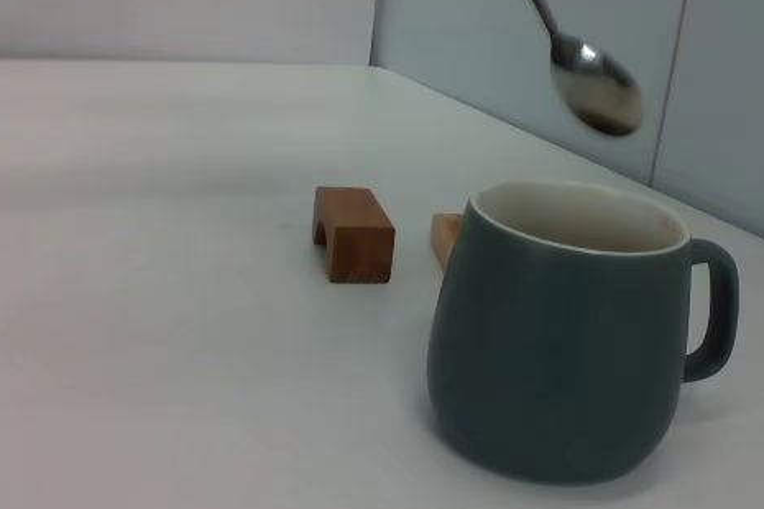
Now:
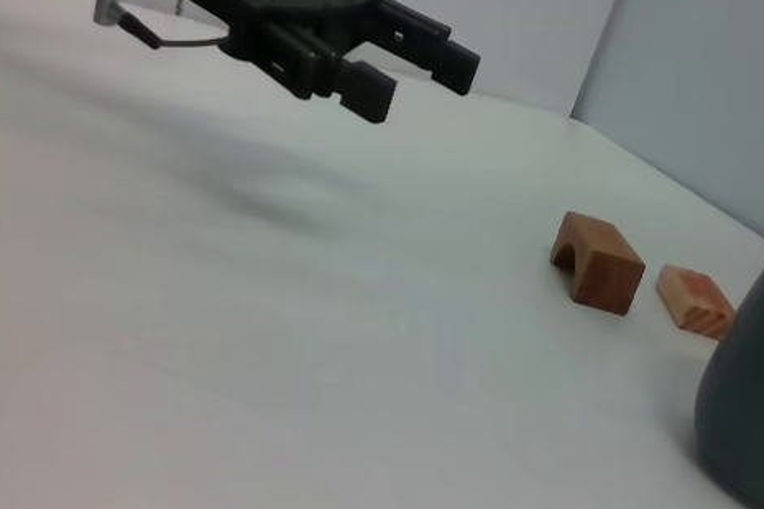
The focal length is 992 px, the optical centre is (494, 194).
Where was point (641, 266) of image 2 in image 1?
[391, 230]
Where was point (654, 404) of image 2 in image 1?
[401, 377]
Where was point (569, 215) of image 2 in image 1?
[319, 191]
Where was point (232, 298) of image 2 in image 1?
out of view
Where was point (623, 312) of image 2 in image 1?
[385, 280]
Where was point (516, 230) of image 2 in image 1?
[278, 214]
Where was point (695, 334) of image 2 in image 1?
hidden
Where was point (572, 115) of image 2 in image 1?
[370, 62]
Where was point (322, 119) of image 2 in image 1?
[61, 137]
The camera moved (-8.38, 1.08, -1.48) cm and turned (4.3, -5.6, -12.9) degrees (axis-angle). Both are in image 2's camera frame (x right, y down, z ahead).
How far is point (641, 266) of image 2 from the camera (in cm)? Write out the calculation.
In image 1: (391, 230)
Lens distortion: small
Without the rotation = (391, 230) rotated by (-4.3, 5.6, 12.9) degrees = (474, 291)
Parallax in x = 474 - 641 = -167 px
Pixels from centre = 474 - 494 = -20 px
Depth = (focal length × move right - pixels from centre × move ahead) / parallax = (992 × (-8.38) - (-20) × (-1.48)) / (-167) = (-8312.96 - 29.6) / (-167) = -8342.56 / (-167) = 50.0 cm
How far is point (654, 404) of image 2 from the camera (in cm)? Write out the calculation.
In image 1: (401, 377)
Lens distortion: small
Without the rotation = (401, 377) rotated by (-4.3, 5.6, 12.9) degrees = (450, 438)
Parallax in x = 450 - 654 = -204 px
Pixels from centre = 450 - 494 = -44 px
Depth = (focal length × move right - pixels from centre × move ahead) / parallax = (992 × (-8.38) - (-44) × (-1.48)) / (-204) = (-8312.96 - 65.12) / (-204) = -8378.08 / (-204) = 41.1 cm
